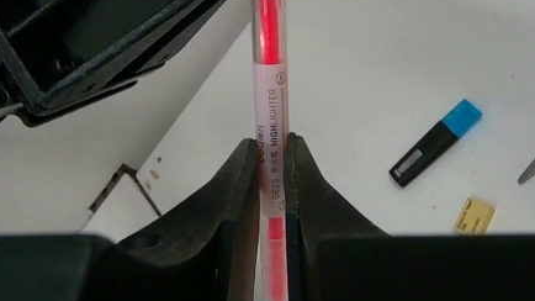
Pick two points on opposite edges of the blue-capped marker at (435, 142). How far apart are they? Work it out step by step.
Real size ≈ 10.4 cm
Endpoints: (395, 180), (475, 106)
Size in pixels = √((475 − 395)² + (180 − 106)²) = 109 px
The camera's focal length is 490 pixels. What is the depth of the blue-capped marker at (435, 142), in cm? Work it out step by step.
Distance = focal length × real size ÷ size in pixels = 490 × 10.4 ÷ 109 = 46.8 cm
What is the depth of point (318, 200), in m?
0.093
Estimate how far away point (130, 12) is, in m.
0.139
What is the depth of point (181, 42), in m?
0.164
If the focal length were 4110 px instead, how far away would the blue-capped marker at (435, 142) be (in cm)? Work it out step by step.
Distance = focal length × real size ÷ size in pixels = 4110 × 10.4 ÷ 109 = 392.1 cm
